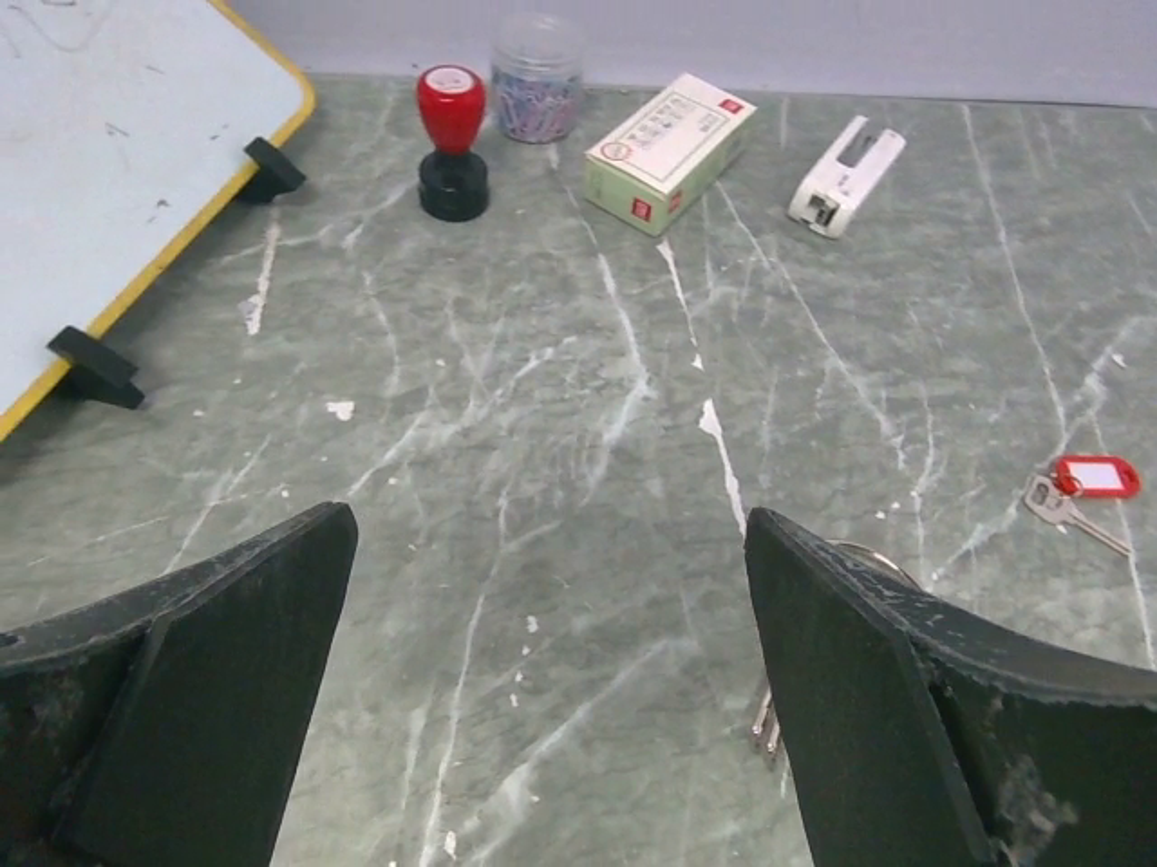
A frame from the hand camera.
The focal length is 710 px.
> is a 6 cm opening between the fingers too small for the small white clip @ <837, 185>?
No
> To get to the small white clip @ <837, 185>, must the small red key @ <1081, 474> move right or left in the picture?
left
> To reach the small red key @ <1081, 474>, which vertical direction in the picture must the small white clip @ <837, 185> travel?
down
